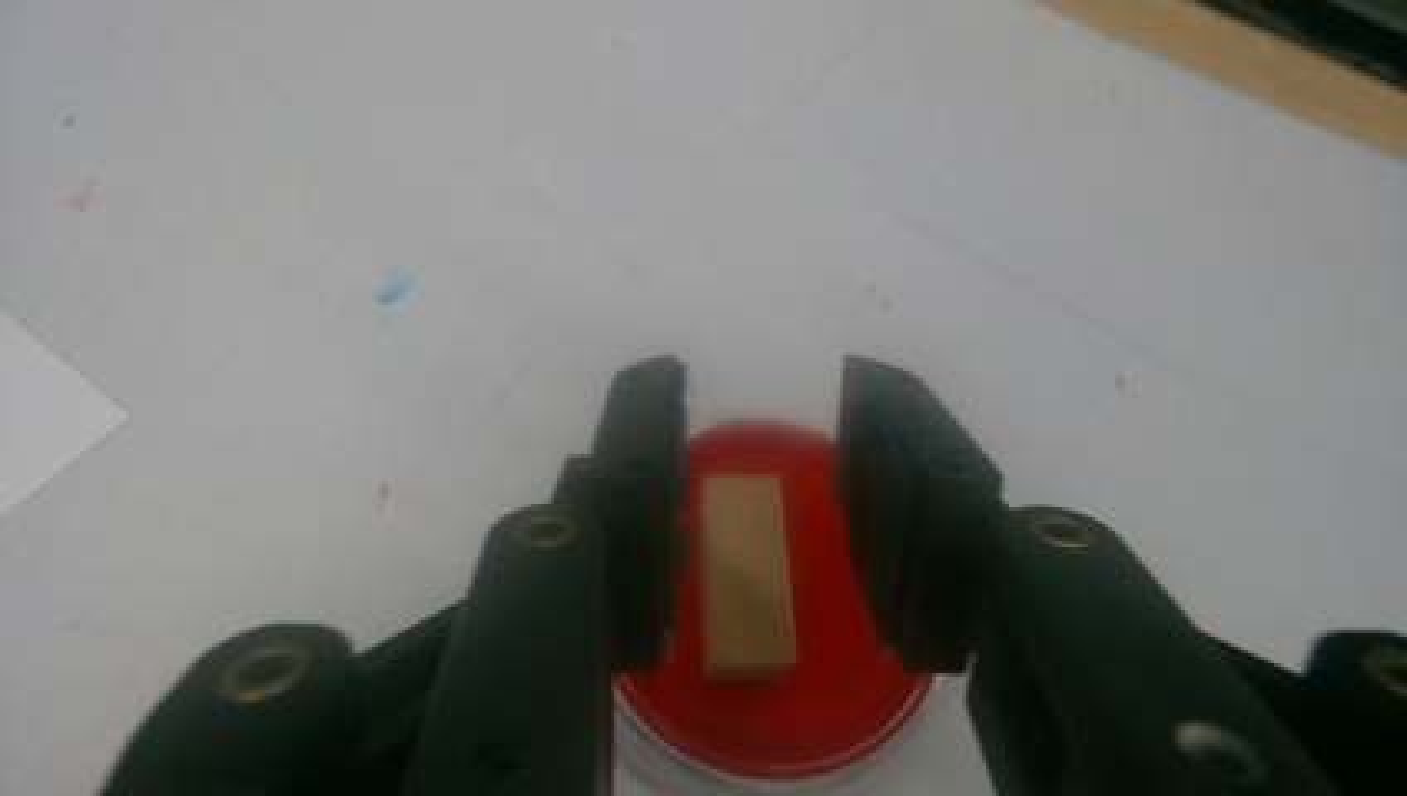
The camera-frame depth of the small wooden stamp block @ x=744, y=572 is 5 inches.
